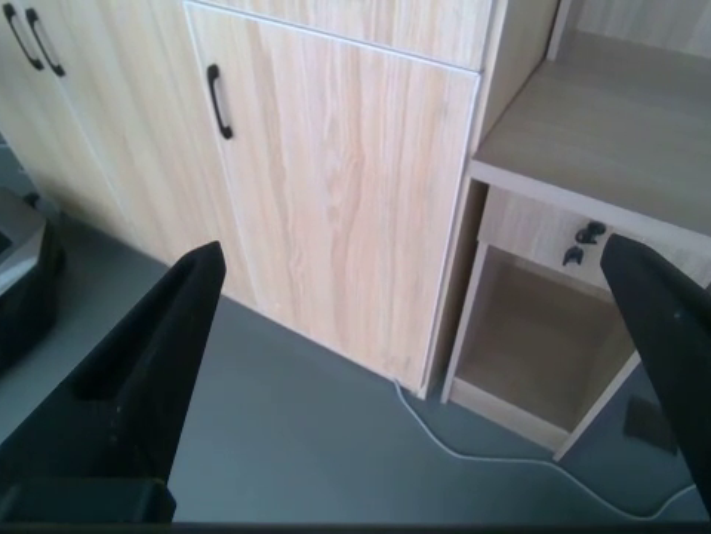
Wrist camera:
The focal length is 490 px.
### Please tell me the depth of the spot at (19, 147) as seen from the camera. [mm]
1129 millimeters from the camera.

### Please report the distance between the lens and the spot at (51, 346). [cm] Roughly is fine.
The depth is 113 centimeters.

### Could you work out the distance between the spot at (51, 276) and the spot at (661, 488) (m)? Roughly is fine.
approx 1.32 meters

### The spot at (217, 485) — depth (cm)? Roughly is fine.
Around 93 centimeters.

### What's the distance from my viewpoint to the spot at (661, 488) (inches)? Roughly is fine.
About 36 inches from the camera.

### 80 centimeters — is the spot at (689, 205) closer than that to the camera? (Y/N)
Y.

